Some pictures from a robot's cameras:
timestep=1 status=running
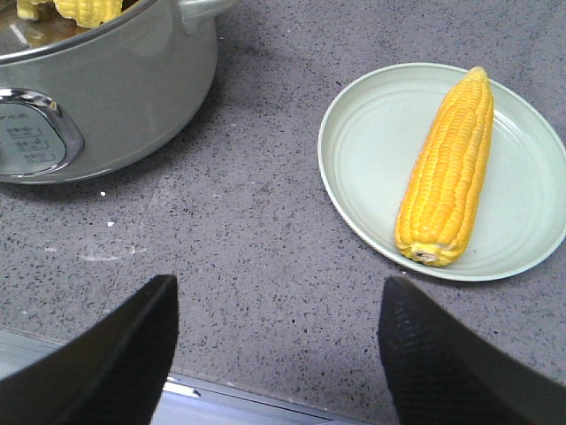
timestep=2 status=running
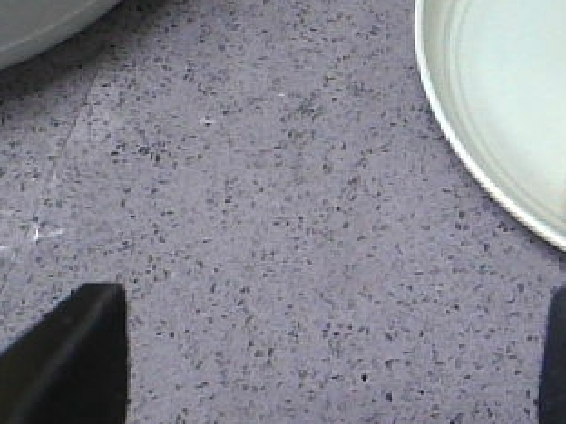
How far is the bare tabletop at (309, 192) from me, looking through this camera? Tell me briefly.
33.4 cm, roughly.

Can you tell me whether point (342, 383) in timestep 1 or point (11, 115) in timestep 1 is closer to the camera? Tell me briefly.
Point (11, 115) in timestep 1, it seems.

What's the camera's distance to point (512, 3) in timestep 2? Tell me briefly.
Somewhere near 35.6 cm.

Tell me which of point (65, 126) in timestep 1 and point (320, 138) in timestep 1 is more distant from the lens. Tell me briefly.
Farther: point (320, 138) in timestep 1

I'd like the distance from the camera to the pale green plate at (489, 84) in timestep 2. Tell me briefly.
Somewhere near 34.2 cm.

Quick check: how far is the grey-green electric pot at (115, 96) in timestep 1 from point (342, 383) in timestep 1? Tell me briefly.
23.0 cm or so.

